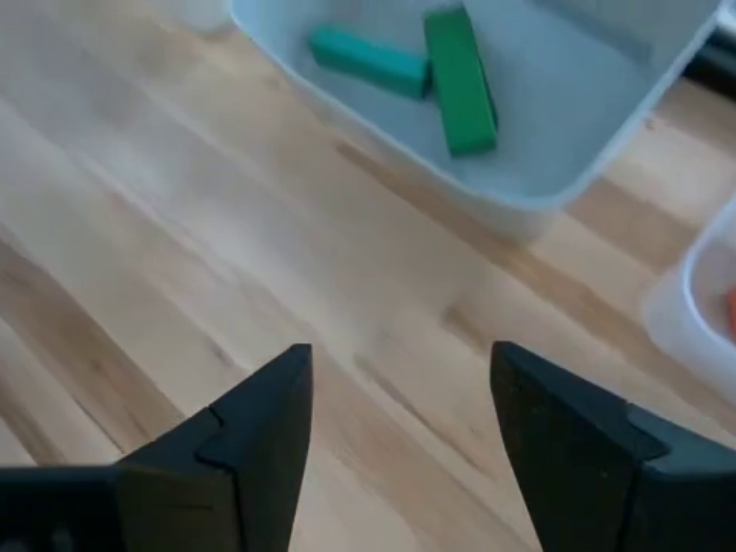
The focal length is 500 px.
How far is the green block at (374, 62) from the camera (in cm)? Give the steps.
Actual size ~ 7.7 cm
Opposite edges: (308, 41), (429, 81)
Size in the image = sqrt((429 - 308)**2 + (81 - 41)**2) = 127 px
Distance = focal length * actual size / size in the image = 500 * 7.7 / 127 = 30.3 cm
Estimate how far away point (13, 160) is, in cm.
35.9
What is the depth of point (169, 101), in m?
0.339
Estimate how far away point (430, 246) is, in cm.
27.9
